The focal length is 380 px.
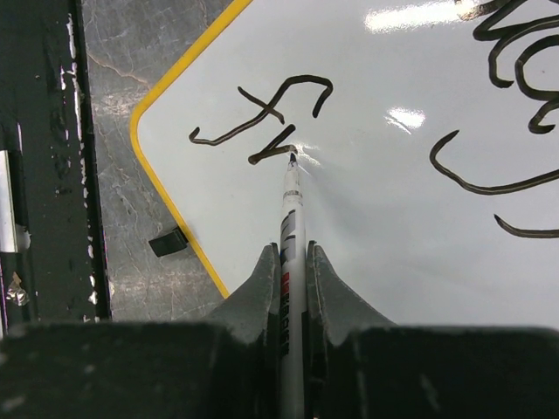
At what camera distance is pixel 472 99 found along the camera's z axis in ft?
0.46

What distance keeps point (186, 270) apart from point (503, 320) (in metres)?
0.20

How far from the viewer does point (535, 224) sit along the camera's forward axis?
14.4 cm

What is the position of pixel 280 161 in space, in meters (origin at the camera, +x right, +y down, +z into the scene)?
(0.001, -0.024, 0.193)

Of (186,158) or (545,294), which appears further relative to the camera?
(186,158)

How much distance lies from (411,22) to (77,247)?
25.2cm

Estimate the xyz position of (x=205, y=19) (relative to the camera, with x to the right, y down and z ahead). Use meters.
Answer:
(-0.053, -0.137, 0.274)

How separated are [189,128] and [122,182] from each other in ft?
0.29

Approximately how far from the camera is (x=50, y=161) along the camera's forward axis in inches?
10.59

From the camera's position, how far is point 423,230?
169 mm

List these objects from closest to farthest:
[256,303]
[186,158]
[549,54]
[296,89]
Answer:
1. [256,303]
2. [549,54]
3. [296,89]
4. [186,158]

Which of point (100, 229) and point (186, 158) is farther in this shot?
point (100, 229)

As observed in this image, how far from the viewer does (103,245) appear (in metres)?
0.27

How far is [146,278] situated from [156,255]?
33mm

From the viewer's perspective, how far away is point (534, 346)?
0.105ft

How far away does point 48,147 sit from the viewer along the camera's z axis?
0.881 ft

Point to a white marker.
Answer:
(292,209)

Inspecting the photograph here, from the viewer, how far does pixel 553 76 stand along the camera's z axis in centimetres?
12.5
